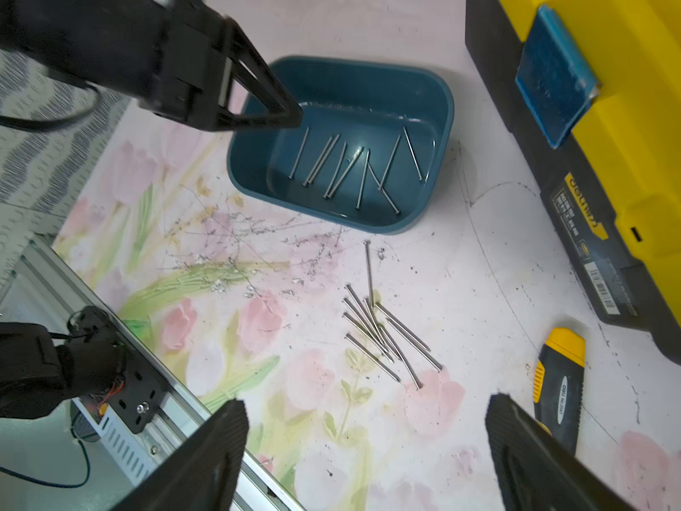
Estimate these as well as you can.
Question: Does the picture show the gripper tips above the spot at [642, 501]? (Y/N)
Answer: Y

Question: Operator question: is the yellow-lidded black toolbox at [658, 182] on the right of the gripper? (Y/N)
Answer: Y

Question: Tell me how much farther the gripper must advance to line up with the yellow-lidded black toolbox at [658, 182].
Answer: about 78 millimetres

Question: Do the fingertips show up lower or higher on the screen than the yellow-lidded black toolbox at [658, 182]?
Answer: lower

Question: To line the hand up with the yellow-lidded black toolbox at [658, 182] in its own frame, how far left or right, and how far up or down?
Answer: 143 millimetres to the right; 53 millimetres up

